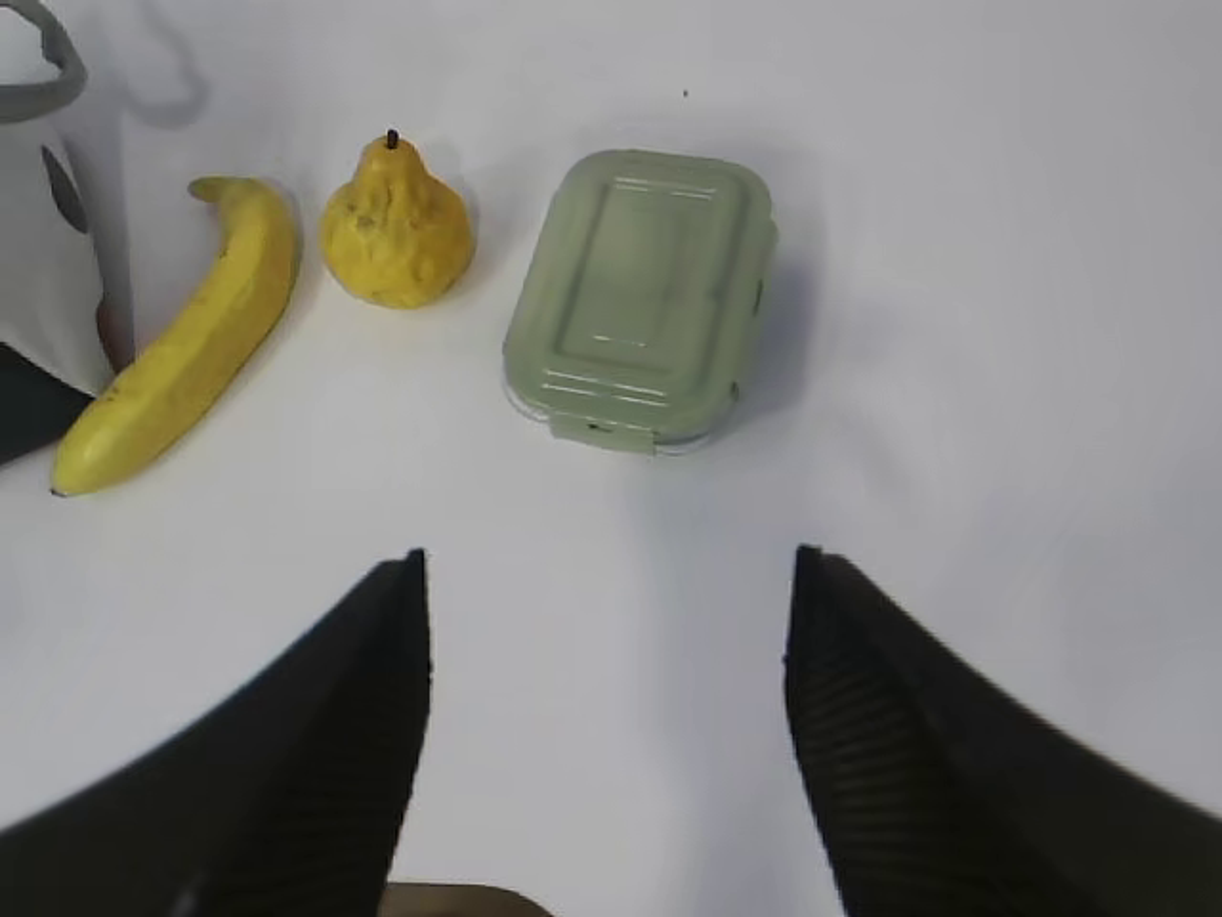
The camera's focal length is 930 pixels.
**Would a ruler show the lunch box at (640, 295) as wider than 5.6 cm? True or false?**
true

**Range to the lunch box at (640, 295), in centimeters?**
40.7 cm

